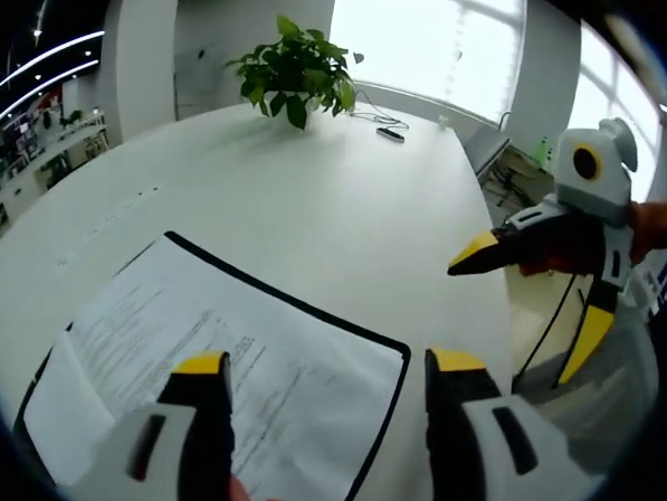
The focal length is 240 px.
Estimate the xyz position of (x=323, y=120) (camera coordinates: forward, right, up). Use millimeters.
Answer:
(816, -37, 505)

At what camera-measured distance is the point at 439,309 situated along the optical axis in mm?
231

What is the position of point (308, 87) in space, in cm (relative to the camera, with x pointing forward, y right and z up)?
(47.1, -5.7, 39.4)

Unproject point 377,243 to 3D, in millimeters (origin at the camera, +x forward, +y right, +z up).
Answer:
(297, 56, 9)

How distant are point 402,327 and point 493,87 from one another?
2.346 m

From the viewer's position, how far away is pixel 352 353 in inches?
6.81

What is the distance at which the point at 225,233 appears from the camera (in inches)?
10.74

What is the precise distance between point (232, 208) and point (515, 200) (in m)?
2.215

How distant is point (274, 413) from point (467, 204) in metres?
0.496

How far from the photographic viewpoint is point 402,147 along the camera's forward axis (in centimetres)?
67.1

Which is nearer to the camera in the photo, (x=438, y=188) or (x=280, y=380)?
(x=280, y=380)

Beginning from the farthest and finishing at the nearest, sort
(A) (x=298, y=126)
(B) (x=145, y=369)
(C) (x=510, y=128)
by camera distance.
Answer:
(C) (x=510, y=128) → (A) (x=298, y=126) → (B) (x=145, y=369)

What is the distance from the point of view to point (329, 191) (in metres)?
0.378

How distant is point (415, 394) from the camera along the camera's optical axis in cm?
16.1

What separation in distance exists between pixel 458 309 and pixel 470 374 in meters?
0.182

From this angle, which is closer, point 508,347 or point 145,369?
point 145,369

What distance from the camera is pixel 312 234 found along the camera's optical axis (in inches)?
11.54

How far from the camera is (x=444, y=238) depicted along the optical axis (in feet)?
1.075

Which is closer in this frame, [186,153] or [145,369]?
[145,369]

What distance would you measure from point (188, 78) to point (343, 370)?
139.44 inches

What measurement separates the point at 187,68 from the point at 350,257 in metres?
3.469

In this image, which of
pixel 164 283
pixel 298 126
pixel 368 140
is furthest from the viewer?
pixel 368 140

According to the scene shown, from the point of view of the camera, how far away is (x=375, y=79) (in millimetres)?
1735
